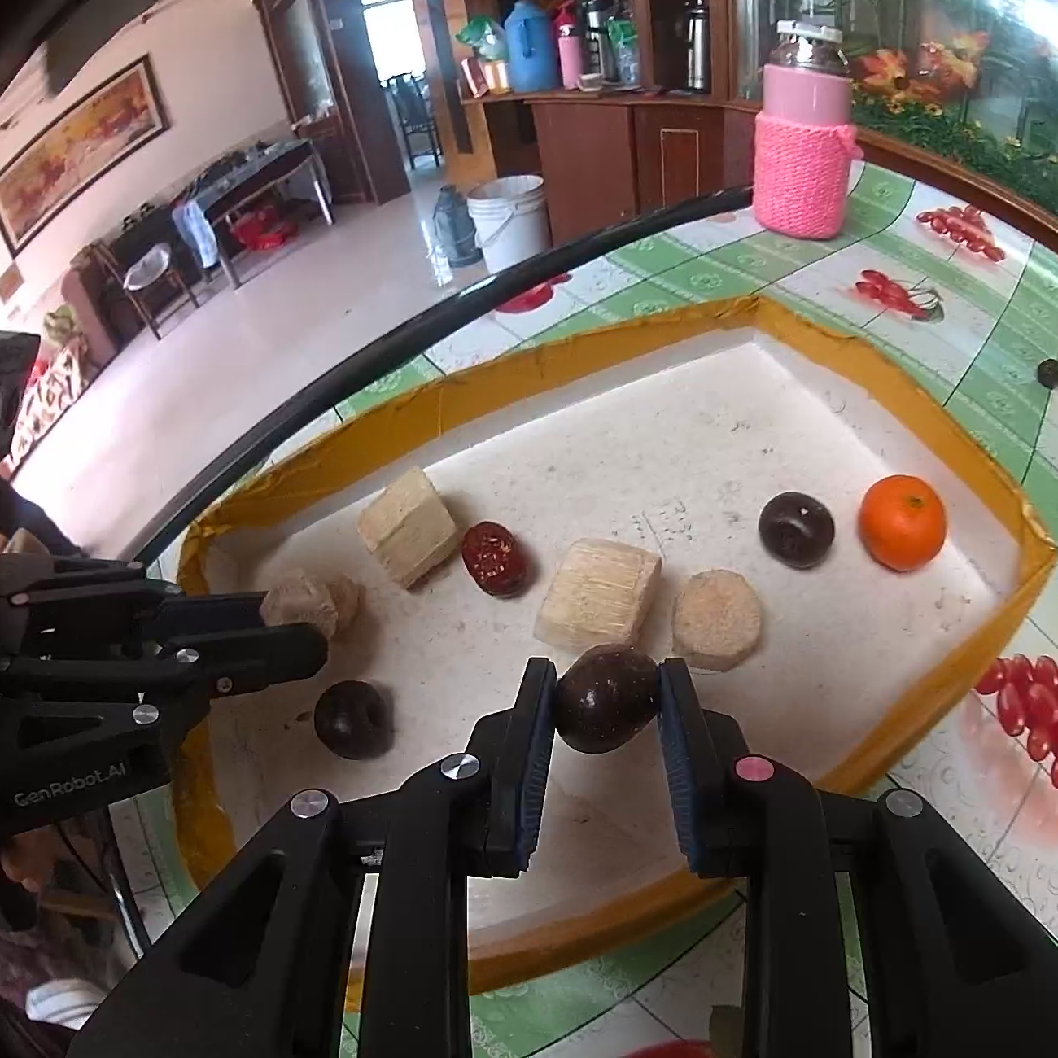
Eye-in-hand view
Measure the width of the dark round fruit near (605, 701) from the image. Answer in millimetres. about 29 millimetres
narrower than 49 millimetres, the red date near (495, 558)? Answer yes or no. yes
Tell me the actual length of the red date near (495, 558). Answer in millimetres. about 29 millimetres
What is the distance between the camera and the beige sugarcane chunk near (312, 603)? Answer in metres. about 0.143 metres
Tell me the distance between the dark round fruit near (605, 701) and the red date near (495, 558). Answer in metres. about 0.075 metres
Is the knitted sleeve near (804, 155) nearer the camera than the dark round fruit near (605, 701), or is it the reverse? the dark round fruit
